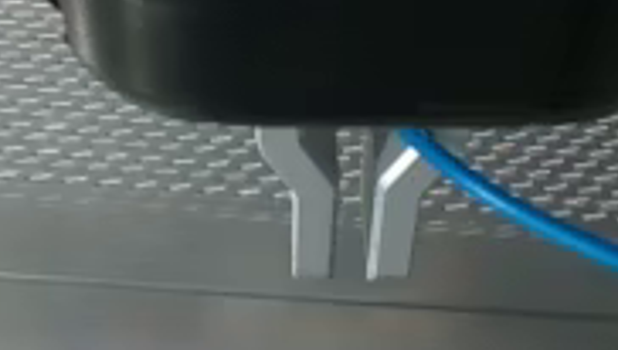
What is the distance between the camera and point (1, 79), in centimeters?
63.3 centimeters

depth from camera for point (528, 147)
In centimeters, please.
63.2 centimeters

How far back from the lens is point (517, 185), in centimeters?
61.0 centimeters

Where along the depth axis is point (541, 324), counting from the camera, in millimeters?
545 millimeters

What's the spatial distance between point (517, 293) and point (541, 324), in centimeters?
2.1 centimeters

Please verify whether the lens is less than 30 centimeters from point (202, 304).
no

